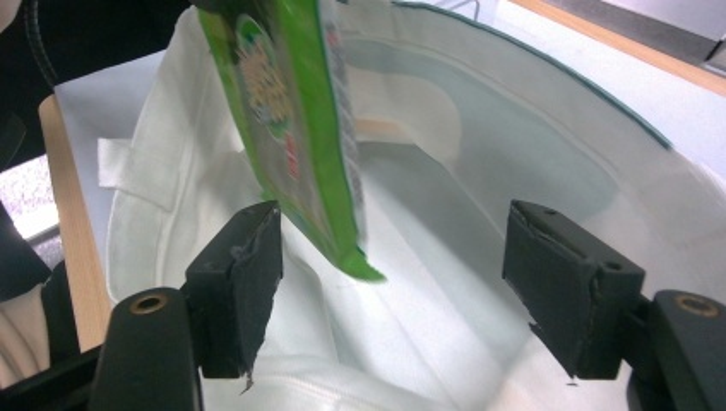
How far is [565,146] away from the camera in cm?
18.4

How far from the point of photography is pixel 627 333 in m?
0.069

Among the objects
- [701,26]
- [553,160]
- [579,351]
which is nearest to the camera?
[579,351]

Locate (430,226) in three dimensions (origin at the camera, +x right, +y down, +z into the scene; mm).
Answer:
(49, 16, 266)

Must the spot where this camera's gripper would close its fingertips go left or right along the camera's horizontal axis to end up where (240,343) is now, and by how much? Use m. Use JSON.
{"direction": "left", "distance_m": 0.032}

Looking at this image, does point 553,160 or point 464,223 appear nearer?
point 553,160

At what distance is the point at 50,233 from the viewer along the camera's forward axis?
3.662ft

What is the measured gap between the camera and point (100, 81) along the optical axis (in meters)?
0.418

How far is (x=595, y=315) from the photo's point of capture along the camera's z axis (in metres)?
0.069

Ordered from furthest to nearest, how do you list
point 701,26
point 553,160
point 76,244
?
point 701,26 → point 76,244 → point 553,160

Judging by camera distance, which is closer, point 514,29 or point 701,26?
point 514,29

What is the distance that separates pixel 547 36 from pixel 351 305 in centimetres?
35.9

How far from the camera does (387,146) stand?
0.313 meters

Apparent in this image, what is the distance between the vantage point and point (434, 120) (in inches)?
9.85

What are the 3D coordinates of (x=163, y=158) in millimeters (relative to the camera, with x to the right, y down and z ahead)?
(-108, -25, 201)

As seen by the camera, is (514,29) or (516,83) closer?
(516,83)

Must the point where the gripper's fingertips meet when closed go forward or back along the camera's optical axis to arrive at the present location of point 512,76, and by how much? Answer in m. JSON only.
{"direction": "forward", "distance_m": 0.062}

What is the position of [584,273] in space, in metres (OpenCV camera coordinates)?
(0.042, 0.013, 0.070)

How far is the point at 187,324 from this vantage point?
0.061 metres

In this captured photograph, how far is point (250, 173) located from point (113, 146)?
82mm

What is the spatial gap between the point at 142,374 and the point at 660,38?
189.8 centimetres

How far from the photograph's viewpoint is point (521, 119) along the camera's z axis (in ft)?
0.659

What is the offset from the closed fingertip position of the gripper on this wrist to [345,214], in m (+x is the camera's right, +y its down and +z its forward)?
(-0.016, -0.002, 0.044)

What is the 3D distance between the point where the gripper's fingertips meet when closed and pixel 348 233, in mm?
51

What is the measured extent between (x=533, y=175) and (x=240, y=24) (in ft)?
0.572

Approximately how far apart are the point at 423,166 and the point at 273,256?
0.218 metres

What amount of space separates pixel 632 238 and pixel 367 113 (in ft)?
0.562
